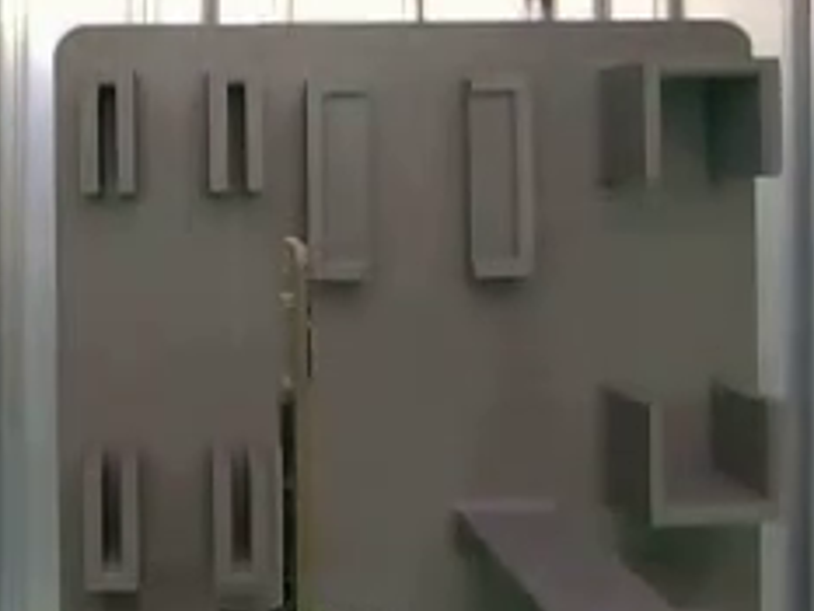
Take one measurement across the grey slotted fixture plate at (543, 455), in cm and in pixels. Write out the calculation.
True span ≈ 19.8 cm
Opposite edges: (59, 402), (751, 393)
Span in pixels = √((751 - 59)² + (402 - 393)²) = 692 px
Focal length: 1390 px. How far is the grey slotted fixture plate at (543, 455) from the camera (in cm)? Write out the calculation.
Depth = focal length · true span / span in pixels = 1390 · 19.8 / 692 = 39.8 cm
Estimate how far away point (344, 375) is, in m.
0.406
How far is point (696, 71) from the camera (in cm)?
37.5
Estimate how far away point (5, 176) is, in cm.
41.4
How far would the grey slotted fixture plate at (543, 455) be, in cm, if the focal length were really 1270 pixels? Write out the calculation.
Depth = focal length · true span / span in pixels = 1270 · 19.8 / 692 = 36.3 cm
